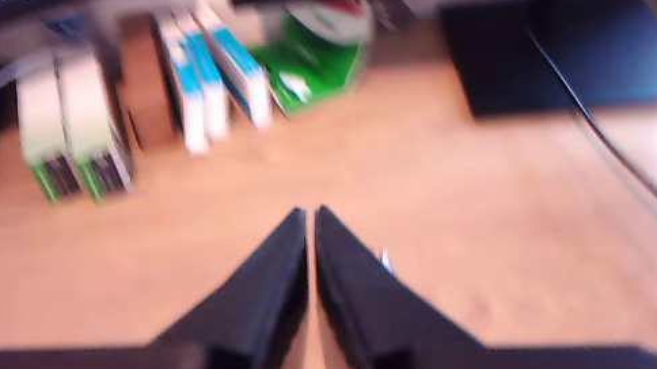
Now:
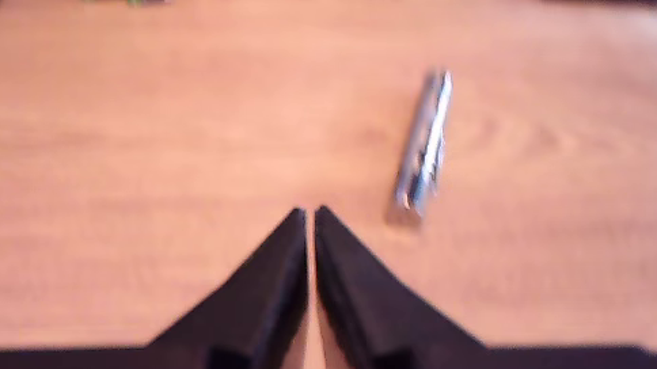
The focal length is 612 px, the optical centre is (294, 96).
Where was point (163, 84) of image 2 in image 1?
[135, 303]
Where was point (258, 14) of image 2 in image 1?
[215, 192]
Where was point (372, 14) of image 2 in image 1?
[320, 173]
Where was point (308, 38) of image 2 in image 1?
[263, 217]
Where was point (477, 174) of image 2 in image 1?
out of view
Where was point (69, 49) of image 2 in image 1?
[47, 273]
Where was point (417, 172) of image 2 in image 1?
out of view
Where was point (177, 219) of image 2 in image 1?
out of view
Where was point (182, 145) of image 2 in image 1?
out of view
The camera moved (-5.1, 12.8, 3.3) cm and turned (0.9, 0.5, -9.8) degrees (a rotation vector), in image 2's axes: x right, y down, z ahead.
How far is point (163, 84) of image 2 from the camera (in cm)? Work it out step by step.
Same point in image 1: (135, 303)
Lens distortion: small
With the camera's turn undone = (135, 303) rotated by (-0.9, -0.5, 9.8) degrees = (94, 283)
Shift in y = 283 - 84 = 199 px
Pixels from centre = 283 - 96 = 187 px
Depth = (focal length · move down - pixels from centre · move ahead) / shift = (612 · 12.8 - 187 · 3.3) / 199 = (7833.6 - 617.1) / 199 = 7216.5 / 199 = 36.3 cm
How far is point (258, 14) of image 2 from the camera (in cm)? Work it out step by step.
Same point in image 1: (215, 192)
Lens distortion: small
With the camera's turn undone = (215, 192) rotated by (-0.9, -0.5, 9.8) degrees = (193, 187)
Shift in y = 187 - 14 = 173 px
Pixels from centre = 187 - 96 = 91 px
Depth = (focal length · move down - pixels from centre · move ahead) / shift = (612 · 12.8 - 91 · 3.3) / 173 = (7833.6 - 300.3) / 173 = 7533.3 / 173 = 43.5 cm
